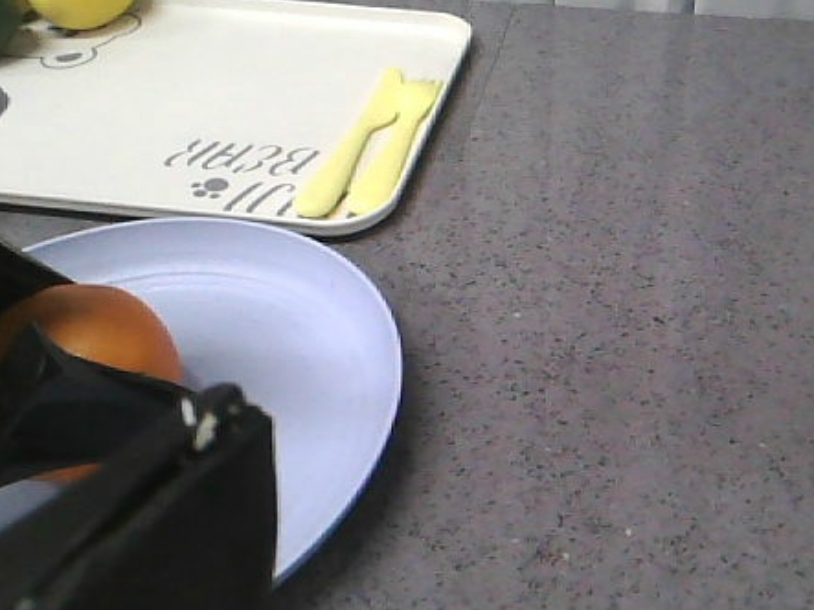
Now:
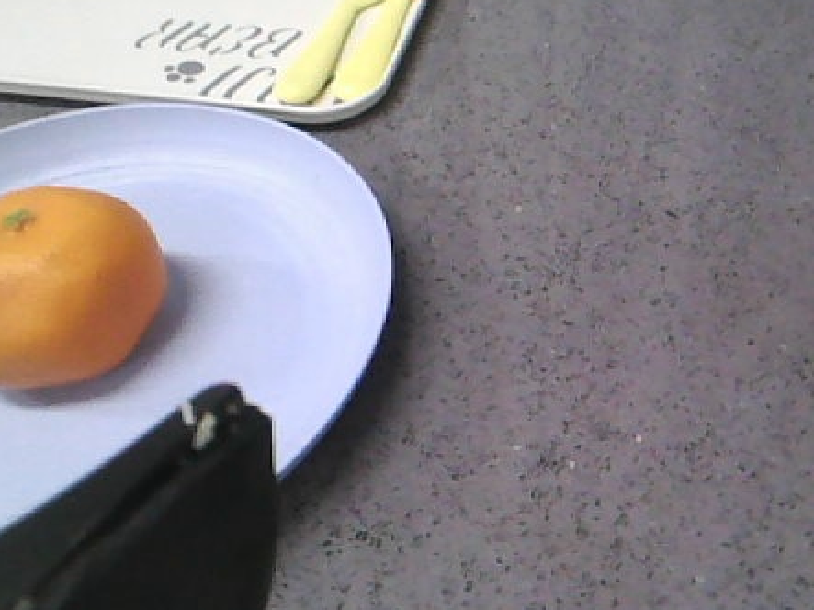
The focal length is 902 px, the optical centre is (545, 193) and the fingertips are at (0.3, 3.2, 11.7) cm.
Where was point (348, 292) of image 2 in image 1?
[359, 393]
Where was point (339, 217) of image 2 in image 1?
[351, 322]
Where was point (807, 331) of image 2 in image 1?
[784, 431]
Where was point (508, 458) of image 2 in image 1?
[506, 550]
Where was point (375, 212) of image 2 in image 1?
[386, 316]
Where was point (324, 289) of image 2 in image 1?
[336, 390]
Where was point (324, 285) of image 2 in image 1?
[336, 386]
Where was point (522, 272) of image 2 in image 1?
[520, 375]
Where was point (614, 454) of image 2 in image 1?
[606, 547]
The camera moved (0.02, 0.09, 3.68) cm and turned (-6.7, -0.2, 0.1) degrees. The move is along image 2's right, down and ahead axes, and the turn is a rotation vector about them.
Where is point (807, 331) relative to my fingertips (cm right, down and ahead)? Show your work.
Match in image 1: (784, 431)
Lens distortion: small
Without the rotation = (784, 431) rotated by (6.7, 0.2, -0.1) degrees = (782, 321)
Parallax in x = 782 - 807 = -25 px
Pixels from centre = 782 - 545 = 237 px
Depth = (focal length * move right - pixels from centre * move ahead) / parallax = (902 * 0.02 - 237 * 3.68) / (-25) = (18.04 - 872.16) / (-25) = -854.12 / (-25) = 34.2 cm
Right of the camera = (x - centre x) * depth / focal length = (807 - 545) * 34.2 / 902 = 9.9 cm
Down from the camera = (y - centre y) * depth / focal length = (331 - 193) * 34.2 / 902 = 5.2 cm
Offset = (right, down, depth) - fingertips = (9.9, 5.2, 34.2) - (0.3, 3.2, 11.7) = (9.6, 2.0, 22.5) cm
Between the fingers? no
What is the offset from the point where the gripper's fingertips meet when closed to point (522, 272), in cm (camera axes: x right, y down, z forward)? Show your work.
Match in image 1: (520, 375)
Lens distortion: small
Without the rotation = (520, 375) rotated by (6.7, 0.2, -0.1) degrees = (524, 267)
Parallax in y = 267 - 272 = -5 px, too small to triangulate
Depth by eye ≈ 37.3 cm
Right of the camera = (x - centre x) * depth / focal length = (522 - 545) * 37.3 / 902 = -1.0 cm
Down from the camera = (y - centre y) * depth / focal length = (272 - 193) * 37.3 / 902 = 3.3 cm
Offset = (right, down, depth) - fingertips = (-1.0, 3.3, 37.3) - (0.3, 3.2, 11.7) = (-1.3, 0.1, 25.6) cm
Between the fingers? no
